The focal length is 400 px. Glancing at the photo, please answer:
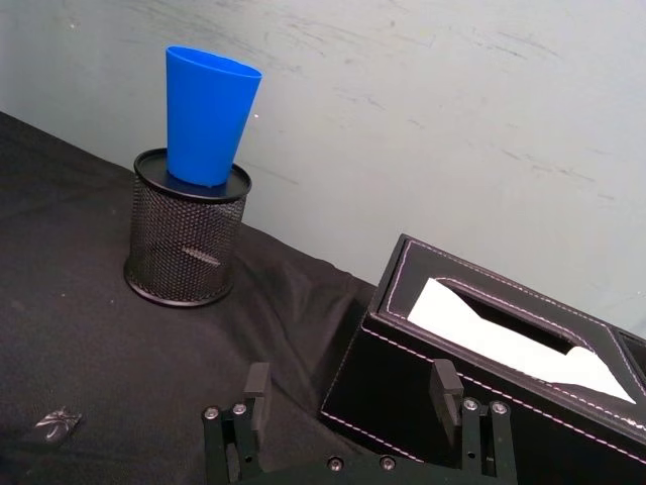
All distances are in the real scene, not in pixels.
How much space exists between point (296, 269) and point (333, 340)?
92 millimetres

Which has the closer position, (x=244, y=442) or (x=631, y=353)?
(x=244, y=442)

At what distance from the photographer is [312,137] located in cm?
69.2

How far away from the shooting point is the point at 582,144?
0.570m

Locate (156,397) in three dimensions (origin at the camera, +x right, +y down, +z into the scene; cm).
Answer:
(-10.0, 9.3, 23.8)

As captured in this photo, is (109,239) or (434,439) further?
(109,239)

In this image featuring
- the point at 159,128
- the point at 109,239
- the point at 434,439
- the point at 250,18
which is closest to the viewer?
the point at 434,439

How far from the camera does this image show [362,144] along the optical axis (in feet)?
2.199

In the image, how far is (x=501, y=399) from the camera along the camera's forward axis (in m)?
0.207

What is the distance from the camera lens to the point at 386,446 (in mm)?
248

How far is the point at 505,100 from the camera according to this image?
57.9 centimetres

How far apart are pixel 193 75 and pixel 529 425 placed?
0.900 ft

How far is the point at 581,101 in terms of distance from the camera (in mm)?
550

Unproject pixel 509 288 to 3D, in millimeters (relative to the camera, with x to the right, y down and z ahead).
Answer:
(137, 33, 291)

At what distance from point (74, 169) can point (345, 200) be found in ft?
1.397

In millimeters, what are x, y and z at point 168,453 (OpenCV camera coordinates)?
(-83, 113, 213)

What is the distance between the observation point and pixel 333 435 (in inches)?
9.53

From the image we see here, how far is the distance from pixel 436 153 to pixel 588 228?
262 millimetres

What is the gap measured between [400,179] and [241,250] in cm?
36.4

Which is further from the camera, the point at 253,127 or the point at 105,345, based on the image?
the point at 253,127

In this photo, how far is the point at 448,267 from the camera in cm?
29.0

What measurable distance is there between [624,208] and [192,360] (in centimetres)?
63.7

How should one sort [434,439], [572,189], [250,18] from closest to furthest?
[434,439] < [572,189] < [250,18]
